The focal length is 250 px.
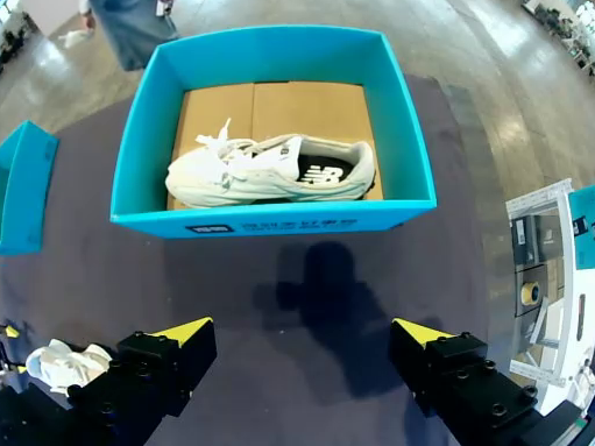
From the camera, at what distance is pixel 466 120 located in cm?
42.8

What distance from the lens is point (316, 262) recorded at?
0.360 metres

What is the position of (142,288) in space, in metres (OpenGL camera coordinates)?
(-0.261, -0.106, -0.342)

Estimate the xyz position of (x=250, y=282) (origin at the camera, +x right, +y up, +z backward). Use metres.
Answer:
(-0.069, -0.088, -0.352)

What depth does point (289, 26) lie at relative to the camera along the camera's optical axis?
0.284 metres

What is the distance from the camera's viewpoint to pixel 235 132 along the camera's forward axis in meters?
0.391

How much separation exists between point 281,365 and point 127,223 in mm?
292

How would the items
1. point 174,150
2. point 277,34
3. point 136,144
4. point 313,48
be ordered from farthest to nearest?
1. point 174,150
2. point 313,48
3. point 277,34
4. point 136,144

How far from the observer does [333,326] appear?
1.124ft

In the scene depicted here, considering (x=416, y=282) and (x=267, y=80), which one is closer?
(x=416, y=282)

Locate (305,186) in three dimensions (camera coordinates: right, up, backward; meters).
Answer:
(0.009, 0.041, -0.276)

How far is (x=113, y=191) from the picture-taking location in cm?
22.9

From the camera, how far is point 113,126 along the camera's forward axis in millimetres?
399

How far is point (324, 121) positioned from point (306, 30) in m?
0.165

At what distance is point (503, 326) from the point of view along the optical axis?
346 mm

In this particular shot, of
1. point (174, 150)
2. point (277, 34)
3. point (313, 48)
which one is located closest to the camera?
point (277, 34)

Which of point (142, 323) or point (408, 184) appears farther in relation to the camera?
point (142, 323)

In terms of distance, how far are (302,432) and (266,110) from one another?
0.567m

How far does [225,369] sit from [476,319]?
0.459 metres

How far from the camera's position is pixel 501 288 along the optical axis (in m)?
0.361

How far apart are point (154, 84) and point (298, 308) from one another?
0.413m

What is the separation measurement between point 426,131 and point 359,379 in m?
0.468

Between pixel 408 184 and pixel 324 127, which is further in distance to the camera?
pixel 324 127
